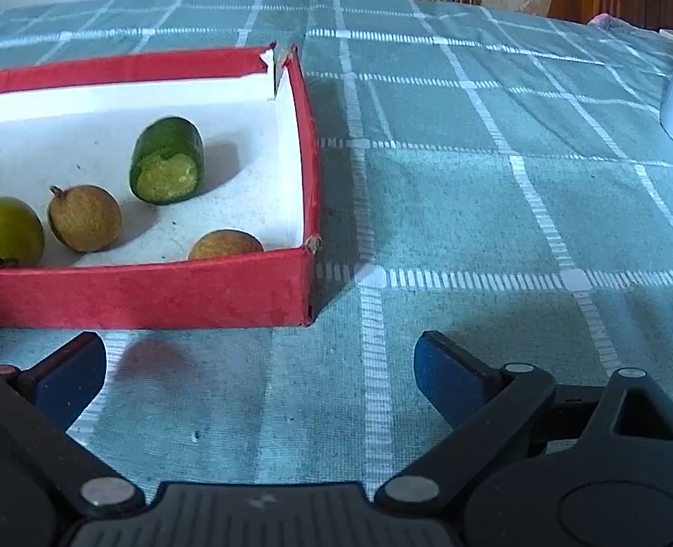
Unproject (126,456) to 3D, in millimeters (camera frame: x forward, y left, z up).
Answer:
(134, 58, -55)

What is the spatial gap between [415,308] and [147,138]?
135mm

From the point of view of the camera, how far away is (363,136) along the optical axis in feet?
0.938

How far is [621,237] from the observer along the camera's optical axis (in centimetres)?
23.1

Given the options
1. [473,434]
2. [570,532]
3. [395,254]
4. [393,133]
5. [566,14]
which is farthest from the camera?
[566,14]

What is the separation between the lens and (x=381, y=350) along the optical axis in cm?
17.5

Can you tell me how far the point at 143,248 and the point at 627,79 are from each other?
1.511 feet

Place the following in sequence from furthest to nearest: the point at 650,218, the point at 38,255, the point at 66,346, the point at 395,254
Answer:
1. the point at 650,218
2. the point at 395,254
3. the point at 38,255
4. the point at 66,346

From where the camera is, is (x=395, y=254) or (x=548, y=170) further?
(x=548, y=170)

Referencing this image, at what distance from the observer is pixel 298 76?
10.17 inches

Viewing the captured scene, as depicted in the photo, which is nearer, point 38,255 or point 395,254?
point 38,255

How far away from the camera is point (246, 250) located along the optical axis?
0.173m

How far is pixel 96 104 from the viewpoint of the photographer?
0.283 meters

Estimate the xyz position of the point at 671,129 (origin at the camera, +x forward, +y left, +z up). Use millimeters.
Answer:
(331, -266, 100)

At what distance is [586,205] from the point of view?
251 millimetres

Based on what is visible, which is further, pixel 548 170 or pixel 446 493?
pixel 548 170

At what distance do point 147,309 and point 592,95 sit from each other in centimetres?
38.4

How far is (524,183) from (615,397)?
7.86 inches

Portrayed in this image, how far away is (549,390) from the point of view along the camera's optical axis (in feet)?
0.286

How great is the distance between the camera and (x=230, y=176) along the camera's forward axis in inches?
9.53

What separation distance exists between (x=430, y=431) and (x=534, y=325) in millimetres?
64

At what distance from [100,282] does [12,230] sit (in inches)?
2.12

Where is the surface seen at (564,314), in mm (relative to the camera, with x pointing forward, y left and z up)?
(191, -91, -18)
